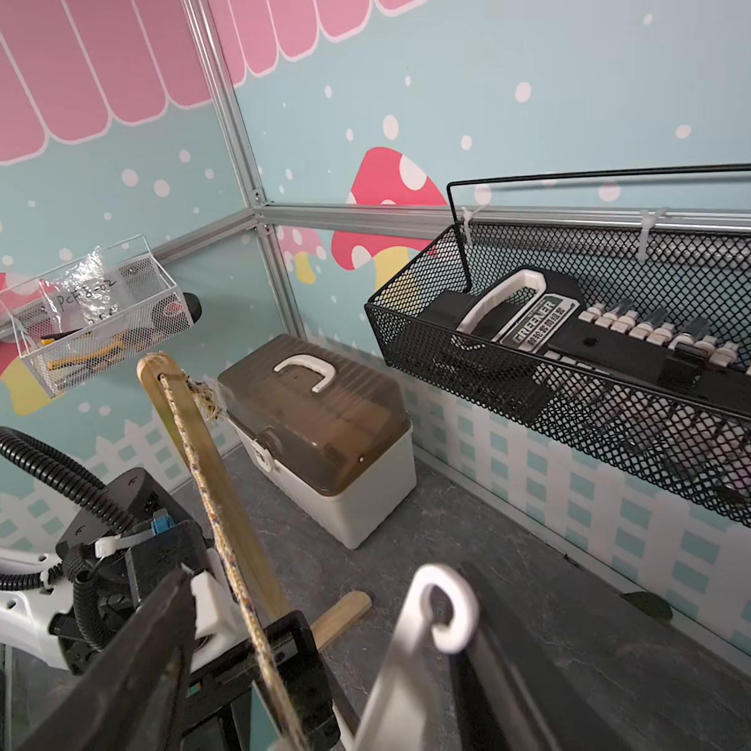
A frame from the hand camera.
- What's the straight-line gap from fingertip to the white clip near column 651, row 217?
- 38.1 cm
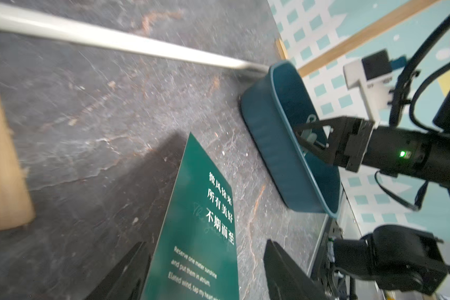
- What's the straight-line gap from fingertip to the white rod?
- 18.2 cm
